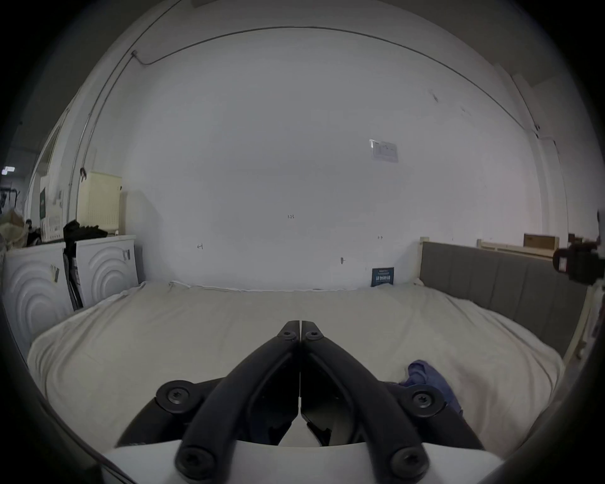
pixel (287, 288) distance from lens (cm) = 117
pixel (318, 215) compared to pixel (379, 369), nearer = pixel (379, 369)
depth reading for pixel (293, 255) (cm) = 116
distance from pixel (293, 255) to pixel (318, 215) (cm) = 31
depth of pixel (202, 268) (cm) = 115
viewer distance to pixel (203, 251) (cm) = 114
pixel (417, 113) range from camera (cm) = 110
